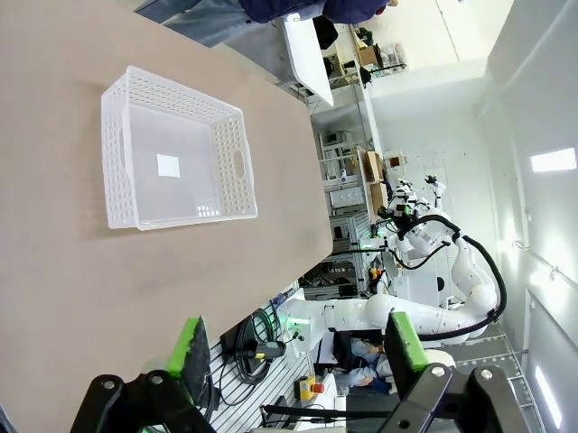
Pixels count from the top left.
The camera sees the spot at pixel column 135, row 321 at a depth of sixteen inches.
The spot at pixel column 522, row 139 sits one hundred twenty-four inches from the camera.
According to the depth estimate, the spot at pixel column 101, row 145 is fifteen inches from the camera.
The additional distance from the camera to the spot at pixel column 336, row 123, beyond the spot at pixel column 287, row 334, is one hundred thirty-six inches.
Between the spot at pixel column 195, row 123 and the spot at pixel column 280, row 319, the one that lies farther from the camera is the spot at pixel column 280, row 319.
